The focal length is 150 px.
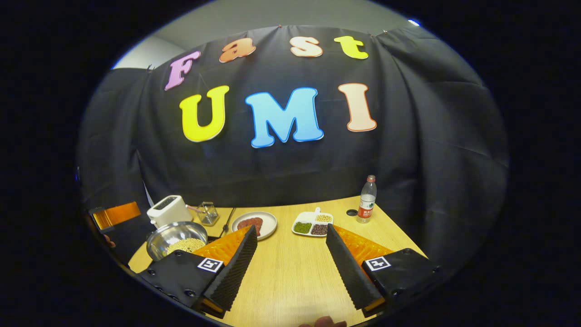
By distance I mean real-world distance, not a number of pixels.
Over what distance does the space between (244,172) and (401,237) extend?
2.572 ft

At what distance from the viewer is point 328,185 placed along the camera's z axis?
735 mm

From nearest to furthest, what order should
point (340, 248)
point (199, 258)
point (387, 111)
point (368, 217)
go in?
point (199, 258) < point (340, 248) < point (368, 217) < point (387, 111)

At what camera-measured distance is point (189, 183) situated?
0.735m

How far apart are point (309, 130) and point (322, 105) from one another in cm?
15.7

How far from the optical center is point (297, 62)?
0.554 meters

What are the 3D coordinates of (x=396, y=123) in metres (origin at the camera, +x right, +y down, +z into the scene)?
(0.578, -0.269, 0.614)

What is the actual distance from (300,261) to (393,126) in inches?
32.68

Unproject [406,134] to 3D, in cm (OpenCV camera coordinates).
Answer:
(65.8, -21.2, 61.9)

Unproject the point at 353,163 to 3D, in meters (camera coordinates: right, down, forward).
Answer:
(0.321, -0.022, 0.702)

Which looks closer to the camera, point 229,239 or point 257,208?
point 229,239

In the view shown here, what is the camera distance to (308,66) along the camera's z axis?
56.2 centimetres

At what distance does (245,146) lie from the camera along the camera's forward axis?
0.674 meters

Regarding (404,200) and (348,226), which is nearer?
(348,226)

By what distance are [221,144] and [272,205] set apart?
0.458 m

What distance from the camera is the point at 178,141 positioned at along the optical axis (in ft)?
2.140

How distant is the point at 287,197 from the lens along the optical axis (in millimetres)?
756

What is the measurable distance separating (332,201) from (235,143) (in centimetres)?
60.4

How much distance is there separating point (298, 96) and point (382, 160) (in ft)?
1.911

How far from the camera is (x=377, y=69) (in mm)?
546

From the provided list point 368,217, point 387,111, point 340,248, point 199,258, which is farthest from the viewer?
point 387,111

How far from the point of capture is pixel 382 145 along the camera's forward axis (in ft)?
2.200

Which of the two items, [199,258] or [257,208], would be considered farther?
[257,208]
